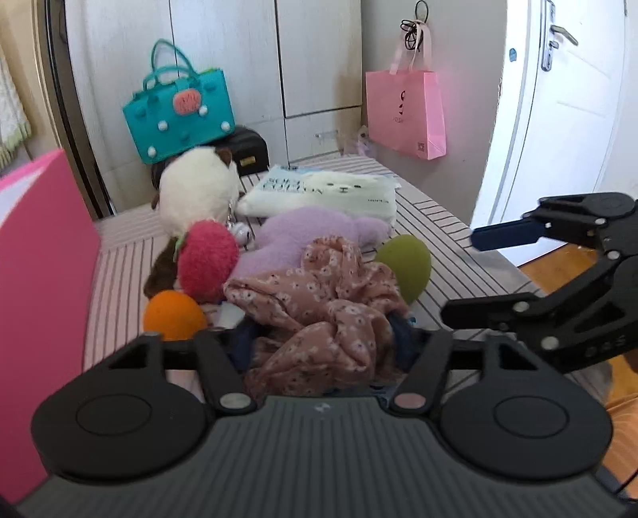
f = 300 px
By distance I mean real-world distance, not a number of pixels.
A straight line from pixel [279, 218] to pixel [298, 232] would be 3 cm long.
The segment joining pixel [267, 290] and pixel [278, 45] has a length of 101 cm.
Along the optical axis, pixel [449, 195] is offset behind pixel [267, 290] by 72 cm.
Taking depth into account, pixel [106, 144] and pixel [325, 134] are 83 cm apart.
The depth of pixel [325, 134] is 115 cm.
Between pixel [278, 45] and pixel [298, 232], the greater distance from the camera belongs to pixel [278, 45].
